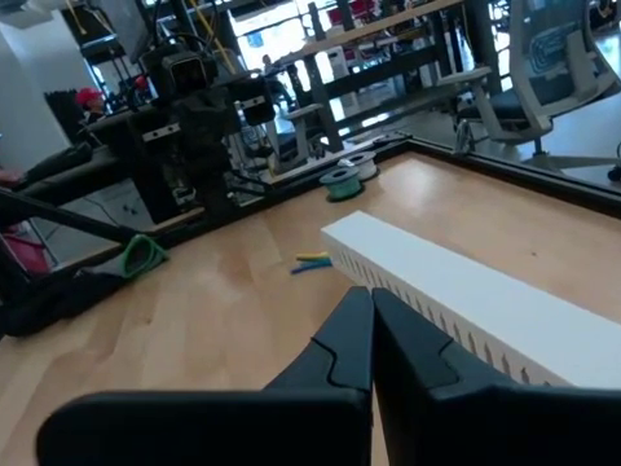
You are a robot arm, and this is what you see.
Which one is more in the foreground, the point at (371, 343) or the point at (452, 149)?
Between the point at (371, 343) and the point at (452, 149), the one closer to the camera is the point at (371, 343).
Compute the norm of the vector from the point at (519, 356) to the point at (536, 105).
From the point at (519, 356) to the point at (536, 105) it is 1.780 metres.
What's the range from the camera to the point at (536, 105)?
The depth at the point at (536, 105) is 1.695 metres.
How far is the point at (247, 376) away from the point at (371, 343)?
The real-world distance between the point at (247, 376) and the point at (371, 343) is approximately 0.323 metres.
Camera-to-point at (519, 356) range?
The point at (519, 356) sits 0.228 metres from the camera.
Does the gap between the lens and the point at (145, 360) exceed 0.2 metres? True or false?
True
